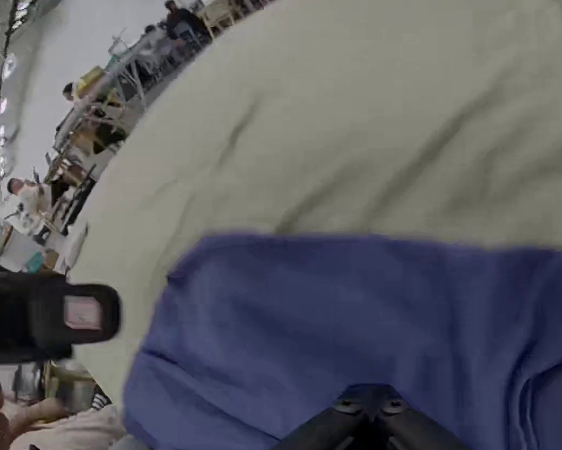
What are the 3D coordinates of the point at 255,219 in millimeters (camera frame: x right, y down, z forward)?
(-22, -4, 261)

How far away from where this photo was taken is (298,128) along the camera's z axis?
1.007ft

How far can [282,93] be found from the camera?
0.392m

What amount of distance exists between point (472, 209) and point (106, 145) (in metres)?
4.257

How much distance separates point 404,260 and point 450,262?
25mm

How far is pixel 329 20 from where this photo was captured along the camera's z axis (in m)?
0.515

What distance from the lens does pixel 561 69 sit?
0.155 metres

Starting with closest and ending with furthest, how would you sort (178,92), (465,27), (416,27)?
(465,27) < (416,27) < (178,92)

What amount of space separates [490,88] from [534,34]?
0.380ft

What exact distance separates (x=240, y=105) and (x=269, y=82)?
5.6 cm

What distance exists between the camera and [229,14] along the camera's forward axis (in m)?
4.446

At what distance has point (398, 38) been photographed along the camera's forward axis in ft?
1.048

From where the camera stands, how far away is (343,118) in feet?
0.895

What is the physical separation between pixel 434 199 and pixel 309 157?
0.127m

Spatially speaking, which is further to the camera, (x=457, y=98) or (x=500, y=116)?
(x=457, y=98)

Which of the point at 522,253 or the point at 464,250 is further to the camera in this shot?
the point at 464,250

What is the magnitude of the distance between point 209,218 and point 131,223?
23.3cm

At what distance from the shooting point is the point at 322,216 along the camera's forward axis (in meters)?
0.214

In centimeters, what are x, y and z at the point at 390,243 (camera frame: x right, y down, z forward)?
(6.1, 1.0, 16.5)

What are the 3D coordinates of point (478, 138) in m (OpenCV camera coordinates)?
(0.127, -0.062, 0.170)

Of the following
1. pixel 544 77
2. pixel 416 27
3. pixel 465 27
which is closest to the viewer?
pixel 544 77

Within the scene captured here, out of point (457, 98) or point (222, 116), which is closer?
point (457, 98)

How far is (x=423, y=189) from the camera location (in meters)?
0.175
